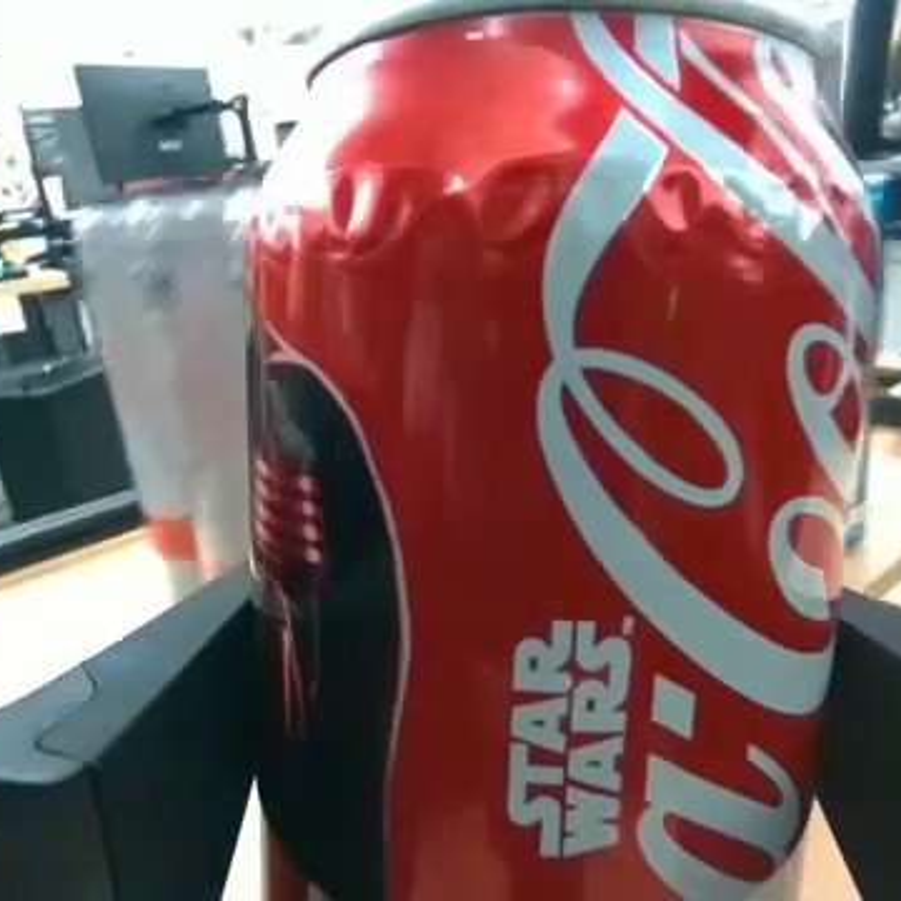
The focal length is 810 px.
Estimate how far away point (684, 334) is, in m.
0.069
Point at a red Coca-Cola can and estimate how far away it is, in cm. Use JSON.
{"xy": [561, 264], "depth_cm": 6.7}
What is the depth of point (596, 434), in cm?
7.1
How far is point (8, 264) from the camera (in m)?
2.884
